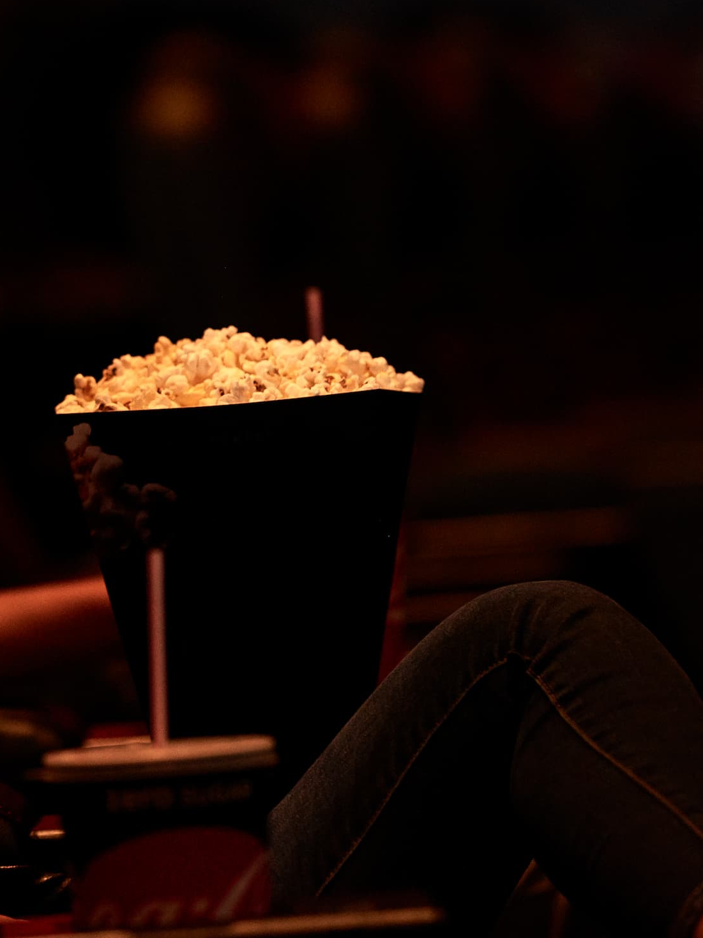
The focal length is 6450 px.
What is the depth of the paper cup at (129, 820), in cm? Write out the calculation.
Endpoints: (34, 774), (275, 774)
True size ≈ 9.8 cm
Size in the image = 275 - 34 = 241 px
Depth = focal length · true size / size in the image = 6450 · 9.8 / 241 = 262.3 cm
